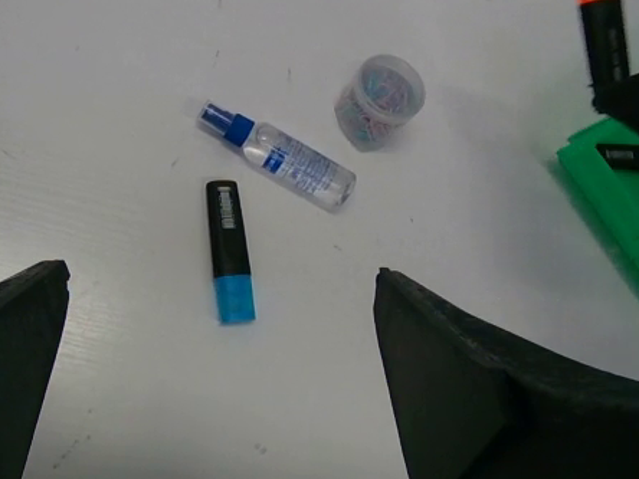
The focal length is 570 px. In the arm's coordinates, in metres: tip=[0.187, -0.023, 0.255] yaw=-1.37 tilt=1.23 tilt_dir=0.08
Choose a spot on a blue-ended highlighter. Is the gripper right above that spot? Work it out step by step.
Blue-ended highlighter: at (222, 199)
Where the gripper would land: (110, 353)
Offset right in the image ≈ 0.070 m
Offset up in the image ≈ 0.111 m
Image right, in the arm's axes = (cos(yaw), sin(yaw)) = (cos(-1.37), sin(-1.37)) = (0.199, -0.980)
Image up, in the arm's axes = (-sin(yaw), cos(yaw)) = (0.980, 0.199)
Move = offset right · image right + offset up · image up = 0.070 · (0.199, -0.980) + 0.111 · (0.980, 0.199) = (0.123, -0.047) m
New position = tip + move = (0.187, -0.023) + (0.123, -0.047) = (0.310, -0.070) m
Distance to move = √(0.123² + (-0.047)²) = 0.132 m
Lined up (within 0.02 m)? 0.132 ≥ 0.02, so no
